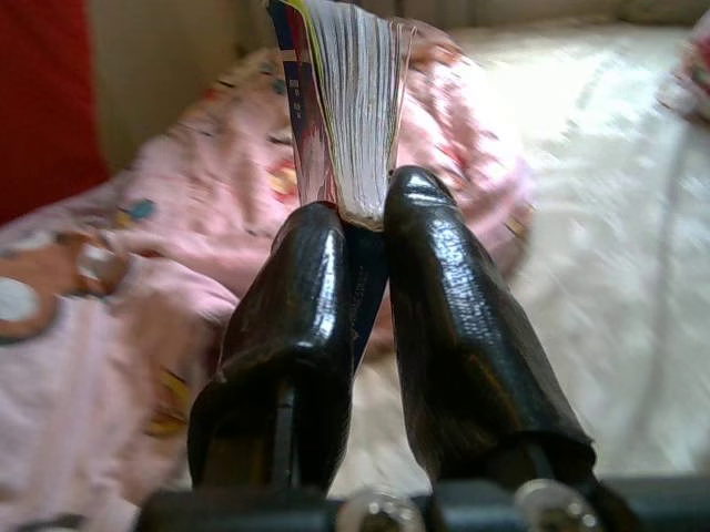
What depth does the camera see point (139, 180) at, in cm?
About 71.1 cm
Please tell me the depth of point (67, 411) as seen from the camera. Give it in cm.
About 38.5 cm
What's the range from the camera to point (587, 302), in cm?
About 43.8 cm
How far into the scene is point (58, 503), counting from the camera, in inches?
About 13.4 in
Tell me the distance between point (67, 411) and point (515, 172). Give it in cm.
About 53.7 cm
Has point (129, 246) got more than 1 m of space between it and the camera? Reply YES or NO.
NO
